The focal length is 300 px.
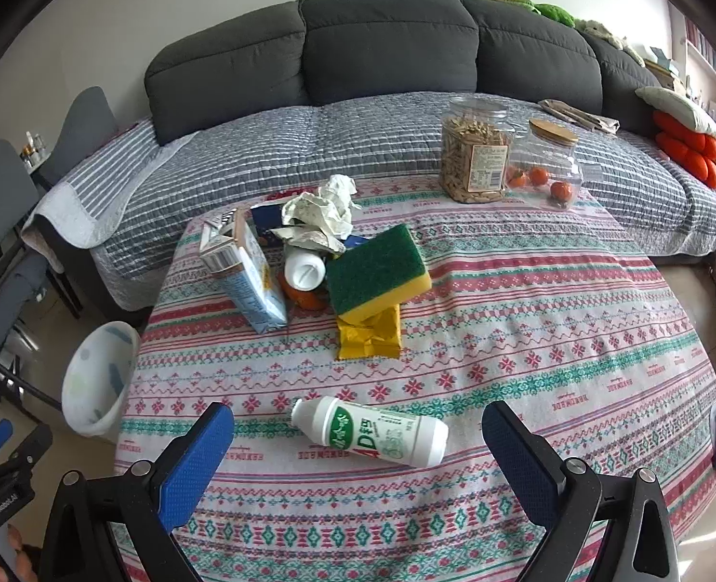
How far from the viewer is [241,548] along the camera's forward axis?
0.483 ft

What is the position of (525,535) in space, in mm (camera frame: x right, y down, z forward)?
(122, 171, 132)

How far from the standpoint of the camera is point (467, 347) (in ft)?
0.824

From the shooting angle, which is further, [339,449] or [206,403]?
[206,403]

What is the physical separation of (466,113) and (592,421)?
0.380 metres

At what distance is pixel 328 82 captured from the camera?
0.751 metres

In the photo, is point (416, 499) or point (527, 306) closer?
point (416, 499)

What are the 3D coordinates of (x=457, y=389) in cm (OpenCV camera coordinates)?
(8.3, 8.0, 22.8)

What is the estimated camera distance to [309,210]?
1.002 ft

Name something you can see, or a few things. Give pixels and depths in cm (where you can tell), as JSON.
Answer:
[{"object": "striped quilt", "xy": [310, 139], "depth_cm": 56.8}, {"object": "snack jar", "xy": [473, 153], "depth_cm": 34.6}, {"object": "patterned tablecloth", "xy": [527, 318], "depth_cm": 26.0}, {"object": "dark grey sofa", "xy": [386, 48]}]

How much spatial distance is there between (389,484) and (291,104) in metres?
0.985

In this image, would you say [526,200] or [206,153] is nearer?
[526,200]

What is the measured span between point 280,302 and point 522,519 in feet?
0.949

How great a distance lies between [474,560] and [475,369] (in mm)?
159

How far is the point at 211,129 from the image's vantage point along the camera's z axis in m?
0.761

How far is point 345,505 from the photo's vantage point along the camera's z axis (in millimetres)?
173

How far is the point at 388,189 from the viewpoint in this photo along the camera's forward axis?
440mm

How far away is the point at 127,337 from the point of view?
1.191ft
